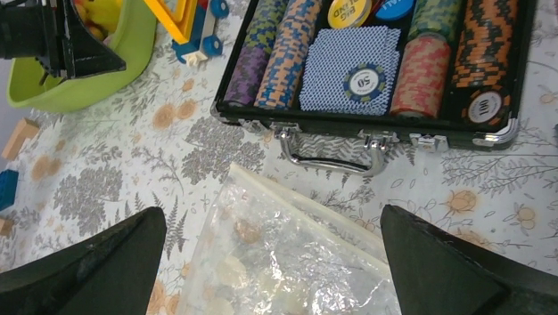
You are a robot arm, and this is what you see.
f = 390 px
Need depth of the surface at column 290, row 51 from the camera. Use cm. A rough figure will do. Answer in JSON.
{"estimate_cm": 40}
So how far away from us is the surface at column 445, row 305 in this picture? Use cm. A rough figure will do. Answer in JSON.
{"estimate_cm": 10}
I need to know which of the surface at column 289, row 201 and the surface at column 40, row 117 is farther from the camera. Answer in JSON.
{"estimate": "surface at column 40, row 117"}
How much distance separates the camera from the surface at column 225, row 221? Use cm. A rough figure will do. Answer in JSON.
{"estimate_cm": 40}
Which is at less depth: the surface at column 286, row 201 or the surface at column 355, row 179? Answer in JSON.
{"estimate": "surface at column 286, row 201"}
